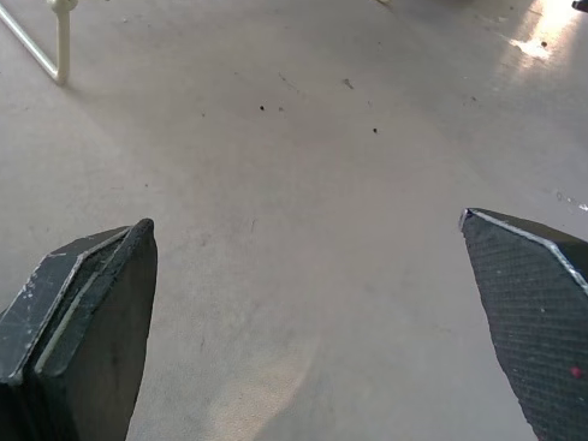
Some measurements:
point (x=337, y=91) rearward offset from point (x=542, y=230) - 0.149 meters
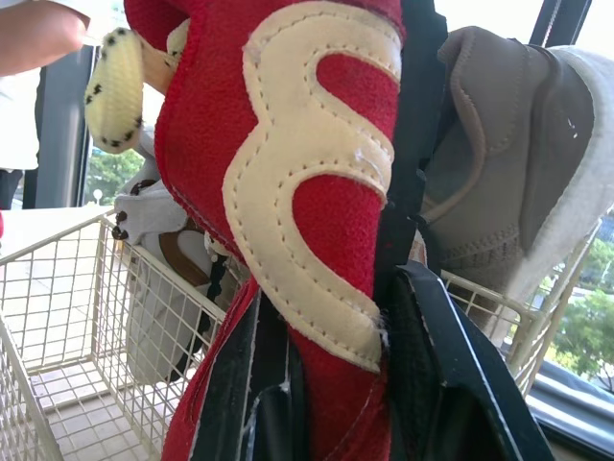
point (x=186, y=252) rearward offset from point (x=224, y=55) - 0.146 meters
